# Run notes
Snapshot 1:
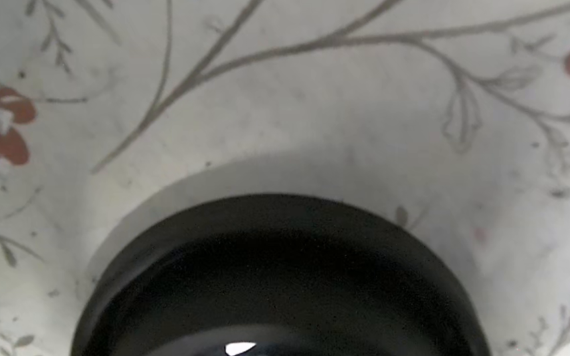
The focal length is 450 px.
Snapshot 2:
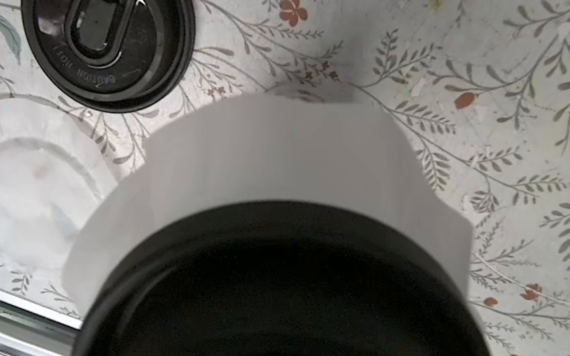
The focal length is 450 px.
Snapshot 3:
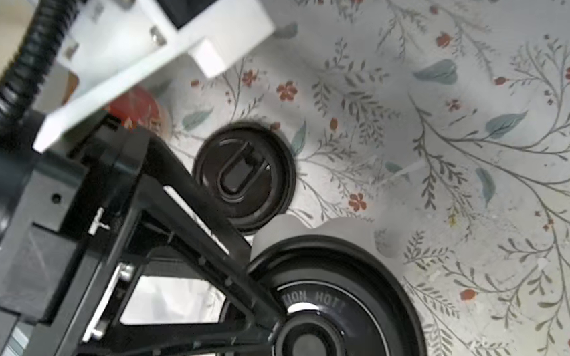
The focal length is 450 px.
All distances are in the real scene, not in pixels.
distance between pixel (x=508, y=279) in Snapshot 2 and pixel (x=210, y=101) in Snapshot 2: 21.0 cm
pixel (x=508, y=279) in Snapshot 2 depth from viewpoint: 28.5 cm
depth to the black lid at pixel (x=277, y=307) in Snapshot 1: 7.4 cm
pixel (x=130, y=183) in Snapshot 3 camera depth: 15.2 cm
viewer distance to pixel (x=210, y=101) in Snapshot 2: 25.1 cm
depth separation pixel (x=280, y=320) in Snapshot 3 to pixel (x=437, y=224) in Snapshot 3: 17.1 cm
